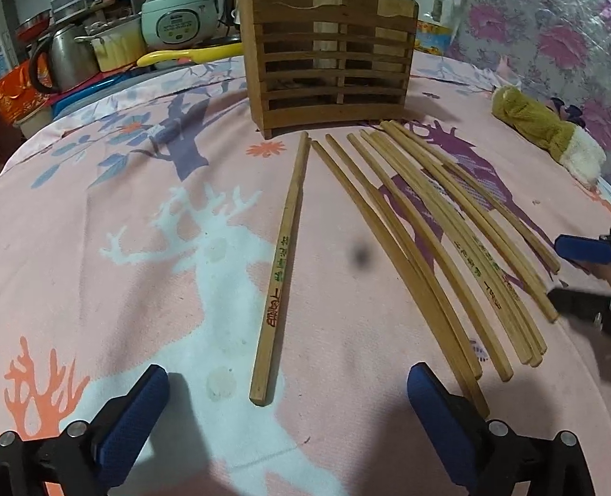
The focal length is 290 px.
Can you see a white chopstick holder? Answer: No
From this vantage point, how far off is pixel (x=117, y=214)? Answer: 6.5 in
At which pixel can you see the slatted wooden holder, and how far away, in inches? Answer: (x=328, y=60), 8.1 in
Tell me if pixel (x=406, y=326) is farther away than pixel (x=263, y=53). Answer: No
